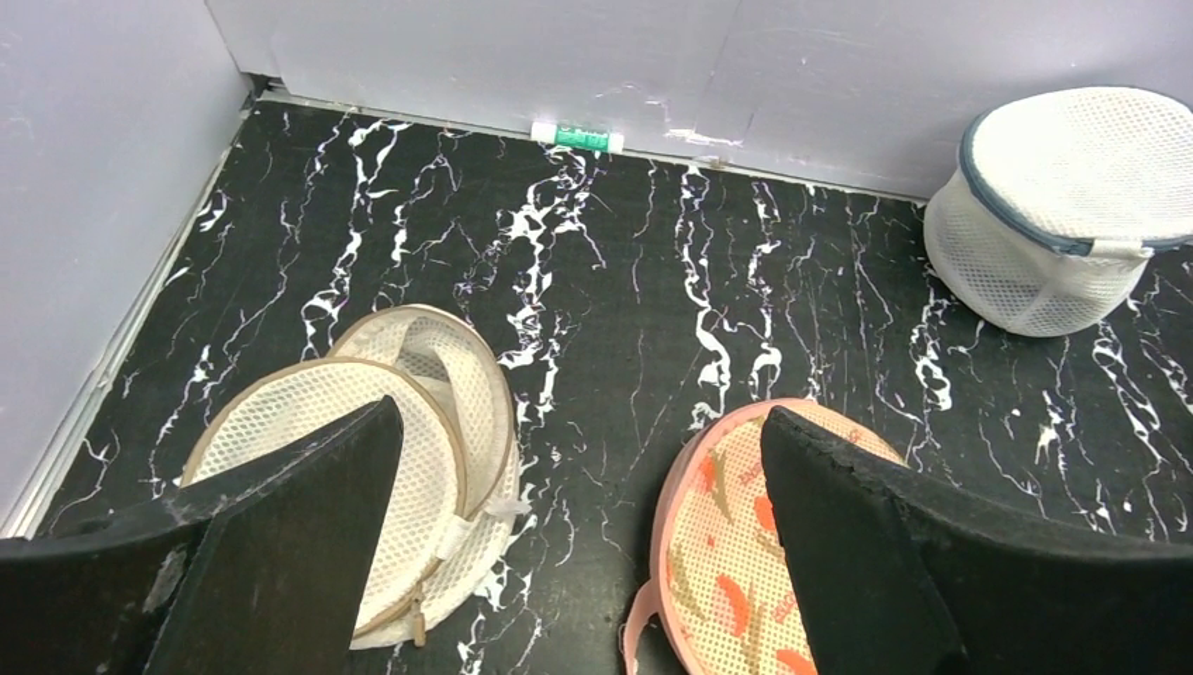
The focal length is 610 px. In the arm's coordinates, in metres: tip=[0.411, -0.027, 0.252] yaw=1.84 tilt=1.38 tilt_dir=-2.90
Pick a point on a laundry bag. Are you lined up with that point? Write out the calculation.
Laundry bag: at (1054, 214)
Going straight down, the gripper lands at: (533, 570)
Offset right in the image ≈ 0.321 m
Offset up in the image ≈ 0.205 m
Image right, in the arm's axes = (cos(yaw), sin(yaw)) = (cos(1.84), sin(1.84)) = (-0.266, 0.964)
Image up, in the arm's axes = (-sin(yaw), cos(yaw)) = (-0.964, -0.266)
Move = offset right × image right + offset up × image up = 0.321 × (-0.266, 0.964) + 0.205 × (-0.964, -0.266) = (-0.283, 0.255) m
Target = tip + move = (0.411, -0.027) + (-0.283, 0.255) = (0.128, 0.228) m
Length of the move = √((-0.283)² + 0.255²) = 0.381 m
Lined up (within 0.02 m)? 0.381 ≥ 0.02, so no
